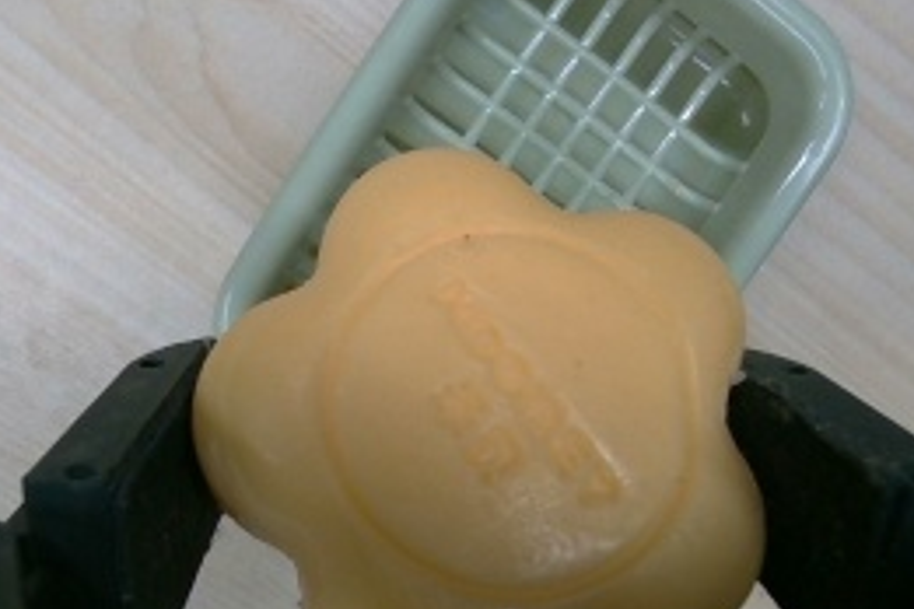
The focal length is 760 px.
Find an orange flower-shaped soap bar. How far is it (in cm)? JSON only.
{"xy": [464, 442], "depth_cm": 7.1}
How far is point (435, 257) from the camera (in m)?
0.075
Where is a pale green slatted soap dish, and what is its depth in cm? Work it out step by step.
Location: (600, 54)
Edges: (319, 131), (846, 82)
Span in pixels = √((846 − 319)² + (131 − 82)²) = 529 px
Real span ≈ 10.6 cm
Distance = focal length × real span ÷ span in pixels = 760 × 10.6 ÷ 529 = 15.2 cm
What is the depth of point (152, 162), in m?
0.171
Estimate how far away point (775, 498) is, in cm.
8.2
